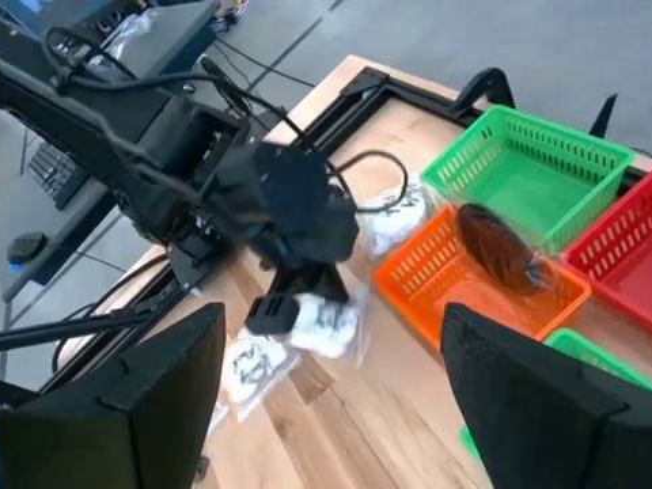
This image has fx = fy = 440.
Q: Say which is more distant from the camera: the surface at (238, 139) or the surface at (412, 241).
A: the surface at (412, 241)
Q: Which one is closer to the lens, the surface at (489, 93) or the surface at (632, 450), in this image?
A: the surface at (632, 450)
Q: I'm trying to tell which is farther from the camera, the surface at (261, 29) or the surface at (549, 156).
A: the surface at (261, 29)
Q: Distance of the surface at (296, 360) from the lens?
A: 19.7 in
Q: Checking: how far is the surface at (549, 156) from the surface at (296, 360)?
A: 13.4 in
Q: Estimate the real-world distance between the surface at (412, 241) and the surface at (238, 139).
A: 7.7 in
